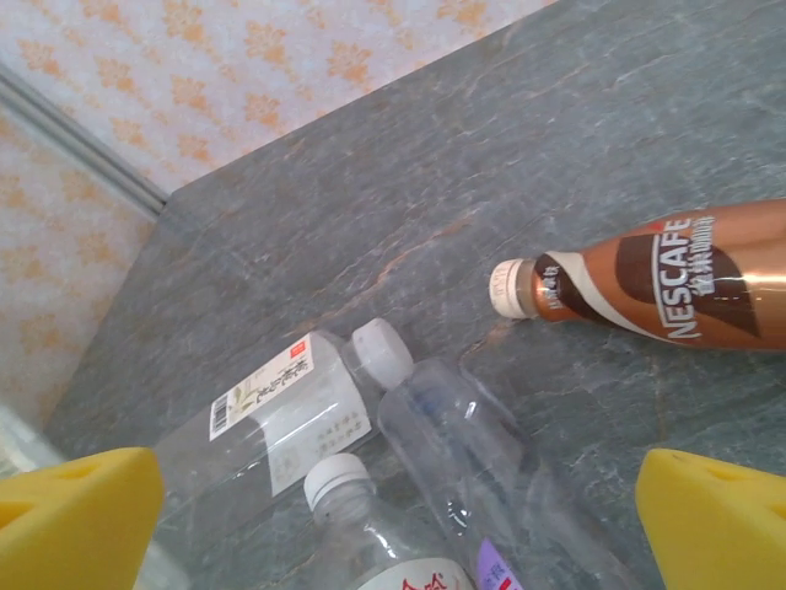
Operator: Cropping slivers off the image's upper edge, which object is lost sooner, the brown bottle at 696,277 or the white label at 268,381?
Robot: The brown bottle
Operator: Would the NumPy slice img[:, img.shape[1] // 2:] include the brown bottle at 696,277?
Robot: Yes
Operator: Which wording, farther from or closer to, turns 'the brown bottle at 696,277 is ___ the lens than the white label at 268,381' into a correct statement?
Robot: Closer to
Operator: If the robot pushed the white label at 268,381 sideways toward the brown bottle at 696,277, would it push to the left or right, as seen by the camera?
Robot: Right
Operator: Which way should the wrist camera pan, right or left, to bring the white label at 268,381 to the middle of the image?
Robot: Left
